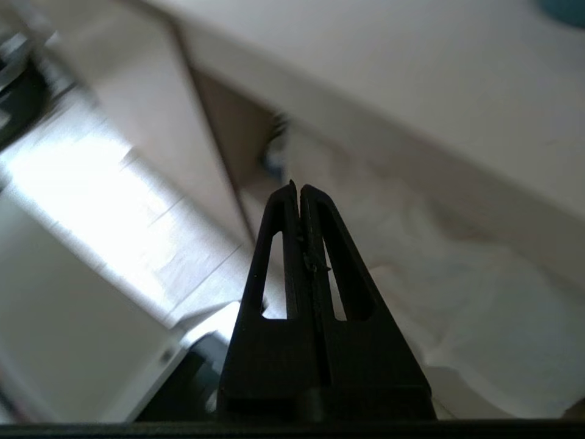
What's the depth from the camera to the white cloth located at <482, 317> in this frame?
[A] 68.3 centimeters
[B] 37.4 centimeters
A
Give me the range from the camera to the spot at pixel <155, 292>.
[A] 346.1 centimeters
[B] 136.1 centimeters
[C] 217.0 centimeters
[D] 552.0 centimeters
B
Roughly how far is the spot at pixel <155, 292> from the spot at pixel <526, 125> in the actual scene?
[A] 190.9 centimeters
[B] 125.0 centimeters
B
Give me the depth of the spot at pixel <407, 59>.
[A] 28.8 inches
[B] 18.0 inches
B
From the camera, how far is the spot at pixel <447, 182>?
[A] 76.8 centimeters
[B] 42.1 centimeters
B
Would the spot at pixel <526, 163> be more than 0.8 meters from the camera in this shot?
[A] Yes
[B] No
B
